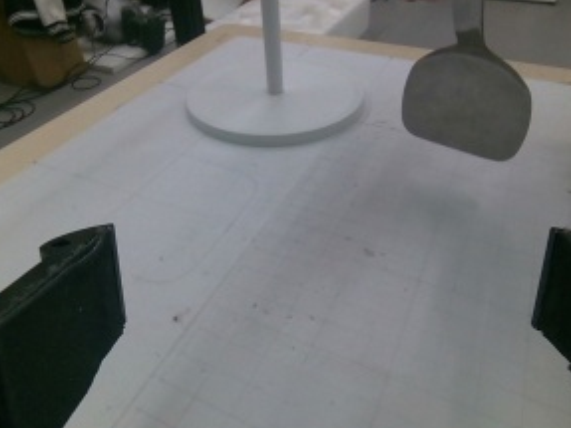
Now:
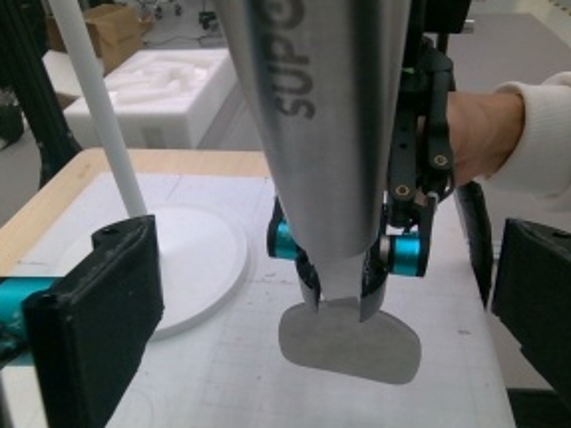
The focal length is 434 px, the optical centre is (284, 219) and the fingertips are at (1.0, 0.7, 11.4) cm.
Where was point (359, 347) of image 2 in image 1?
[473, 115]
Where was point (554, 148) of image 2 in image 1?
out of view
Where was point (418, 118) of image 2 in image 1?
out of view
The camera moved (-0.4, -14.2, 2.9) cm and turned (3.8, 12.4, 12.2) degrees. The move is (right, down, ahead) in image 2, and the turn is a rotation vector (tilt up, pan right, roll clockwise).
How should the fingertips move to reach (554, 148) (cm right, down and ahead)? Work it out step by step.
In image 1: out of view, so can't triangulate
Depth by eye ≈ 26.2 cm
Right of the camera = (x - centre x) × depth / focal length = (554 - 284) × 26.2 / 434 = 16.3 cm
Down from the camera = (y - centre y) × depth / focal length = (148 - 219) × 26.2 / 434 = -4.3 cm
From the fingertips = (right, down, depth) - fingertips = (16.3, -4.3, 26.2) - (1.0, 0.7, 11.4) = (15.3, -5.0, 14.8) cm
Between the fingers? no
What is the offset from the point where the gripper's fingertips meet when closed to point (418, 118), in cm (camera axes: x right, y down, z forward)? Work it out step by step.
In image 1: out of view, so can't triangulate
Depth by eye ≈ 19.4 cm
Right of the camera = (x - centre x) × depth / focal length = (418 - 284) × 19.4 / 434 = 6.0 cm
Down from the camera = (y - centre y) × depth / focal length = (118 - 219) × 19.4 / 434 = -4.5 cm
From the fingertips = (right, down, depth) - fingertips = (6.0, -4.5, 19.4) - (1.0, 0.7, 11.4) = (5.0, -5.2, 8.0) cm
Between the fingers? no
